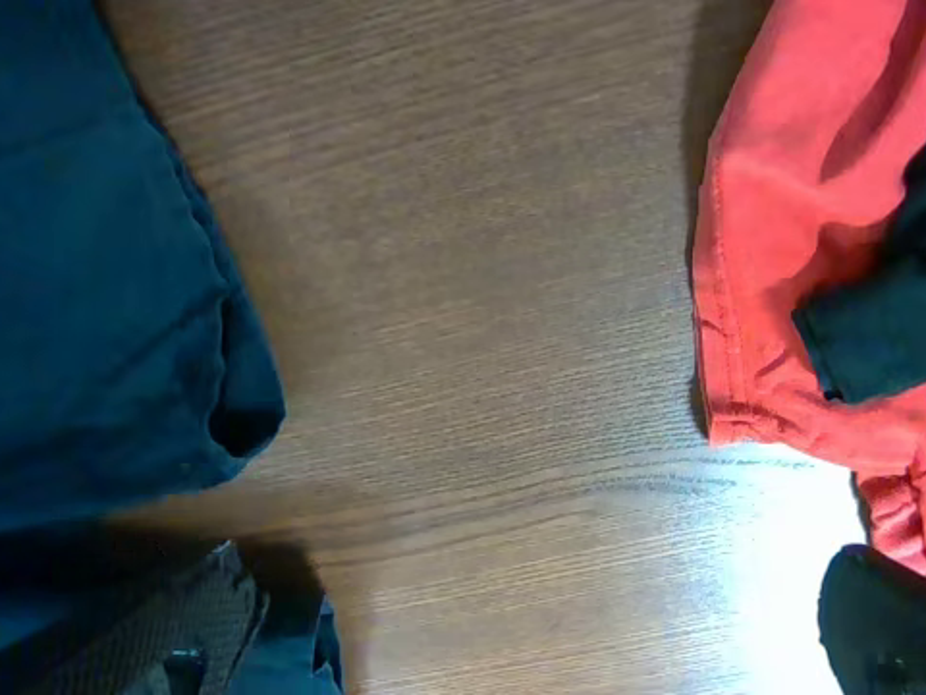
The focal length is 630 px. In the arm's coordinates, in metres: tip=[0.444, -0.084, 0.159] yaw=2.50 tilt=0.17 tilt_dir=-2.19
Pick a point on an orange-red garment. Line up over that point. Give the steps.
Orange-red garment: pixel (861, 66)
Where the gripper would land: (536, 327)
Offset right in the image ~ 0.104 m
Offset up in the image ~ 0.094 m
Image right, in the arm's axes = (cos(yaw), sin(yaw)) = (cos(2.50), sin(2.50)) = (-0.801, 0.598)
Image up, in the arm's axes = (-sin(yaw), cos(yaw)) = (-0.598, -0.801)
Move = offset right * image right + offset up * image up = 0.104 * (-0.801, 0.598) + 0.094 * (-0.598, -0.801) = (-0.140, -0.013) m
New position = tip + move = (0.444, -0.084) + (-0.140, -0.013) = (0.304, -0.097) m
Distance to move = sqrt((-0.140)**2 + (-0.013)**2) = 0.141 m
Lined up to begin with (within 0.02 m)? 0.141 >= 0.02, so no
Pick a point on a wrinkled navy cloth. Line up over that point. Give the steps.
Wrinkled navy cloth: pixel (103, 406)
Where the gripper would land: (536, 327)
Offset right in the image ~ -0.185 m
Offset up in the image ~ -0.035 m
Image right, in the arm's axes = (cos(yaw), sin(yaw)) = (cos(2.50), sin(2.50)) = (-0.801, 0.598)
Image up, in the arm's axes = (-sin(yaw), cos(yaw)) = (-0.598, -0.801)
Move = offset right * image right + offset up * image up = -0.185 * (-0.801, 0.598) + (-0.035) * (-0.598, -0.801) = (0.169, -0.083) m
New position = tip + move = (0.444, -0.084) + (0.169, -0.083) = (0.613, -0.167) m
Distance to move = sqrt(0.169**2 + (-0.083)**2) = 0.188 m
Lined up to begin with (within 0.02 m)? 0.188 >= 0.02, so no
